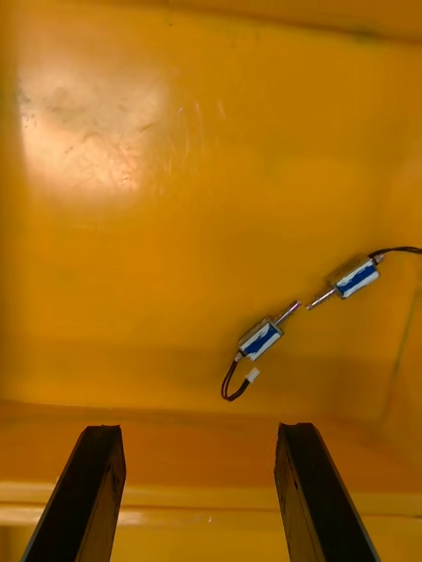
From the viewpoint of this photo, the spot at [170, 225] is 9 inches away.
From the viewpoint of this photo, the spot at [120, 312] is 10 inches away.
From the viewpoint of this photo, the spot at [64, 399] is 10 inches away.
